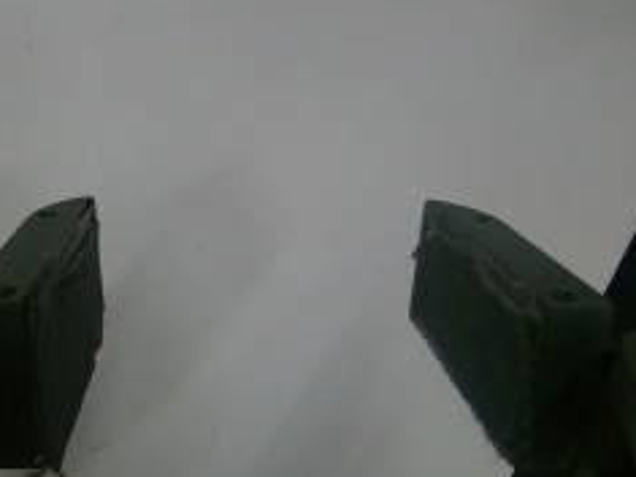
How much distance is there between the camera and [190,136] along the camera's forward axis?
0.495ft

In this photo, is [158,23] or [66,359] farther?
[158,23]

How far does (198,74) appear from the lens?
15.7cm

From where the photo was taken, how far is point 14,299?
6.7 centimetres

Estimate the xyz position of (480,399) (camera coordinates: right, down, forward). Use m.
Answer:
(0.024, 0.025, 0.095)

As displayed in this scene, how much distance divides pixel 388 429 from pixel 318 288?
3.9cm

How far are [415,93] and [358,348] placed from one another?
0.083 metres

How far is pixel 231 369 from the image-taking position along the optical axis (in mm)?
137

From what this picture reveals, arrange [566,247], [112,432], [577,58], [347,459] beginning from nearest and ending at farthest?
1. [112,432]
2. [347,459]
3. [566,247]
4. [577,58]

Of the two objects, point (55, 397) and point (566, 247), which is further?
point (566, 247)

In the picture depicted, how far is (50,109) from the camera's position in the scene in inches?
5.34

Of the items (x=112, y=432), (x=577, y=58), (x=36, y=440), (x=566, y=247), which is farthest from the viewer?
(x=577, y=58)

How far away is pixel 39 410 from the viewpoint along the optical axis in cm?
6.9

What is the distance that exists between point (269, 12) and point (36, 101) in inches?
2.92

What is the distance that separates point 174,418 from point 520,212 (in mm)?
124

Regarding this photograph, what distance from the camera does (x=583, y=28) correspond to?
0.236 m

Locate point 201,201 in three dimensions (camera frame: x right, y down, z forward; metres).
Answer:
(-0.030, -0.009, 0.147)

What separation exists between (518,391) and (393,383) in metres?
0.074

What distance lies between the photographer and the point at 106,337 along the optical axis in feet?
0.414

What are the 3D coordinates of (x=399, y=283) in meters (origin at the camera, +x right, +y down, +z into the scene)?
(0.021, 0.012, 0.166)

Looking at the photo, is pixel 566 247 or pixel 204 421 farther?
pixel 566 247

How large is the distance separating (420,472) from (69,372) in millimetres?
102

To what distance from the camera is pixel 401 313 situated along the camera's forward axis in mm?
164
